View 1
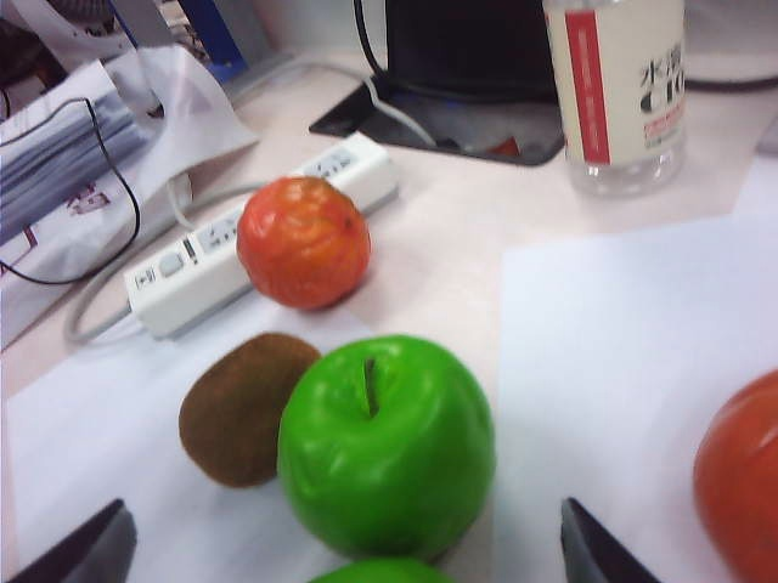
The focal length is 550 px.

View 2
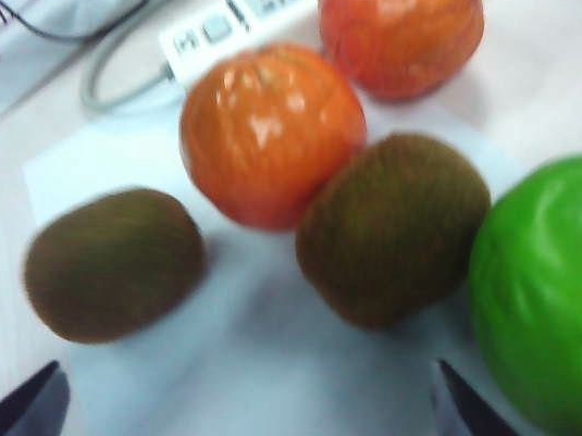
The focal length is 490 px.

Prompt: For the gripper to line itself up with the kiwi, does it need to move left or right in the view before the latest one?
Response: left

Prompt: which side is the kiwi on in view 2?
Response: right

